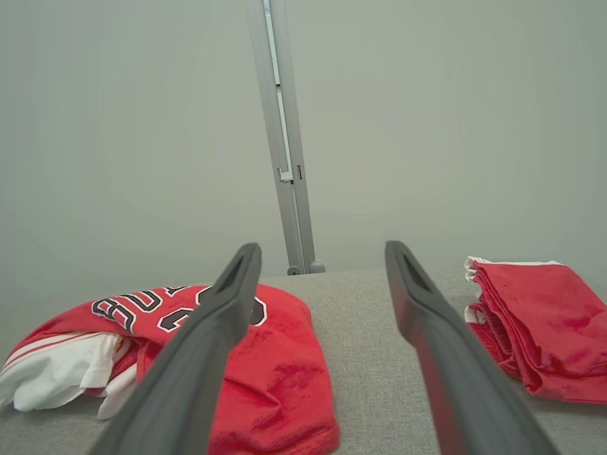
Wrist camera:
nearer to lens (the spot at pixel 59,22 / the spot at pixel 561,297): spot at pixel 561,297
dist the spot at pixel 561,297 to the spot at pixel 595,428 (mm): 132
measured depth of the spot at pixel 208,222 (mm): 721
farthest of the spot at pixel 256,364 and the spot at pixel 464,91: spot at pixel 464,91
the spot at pixel 590,299 camera range (mm): 317
the spot at pixel 595,428 distance from lens (mm): 217
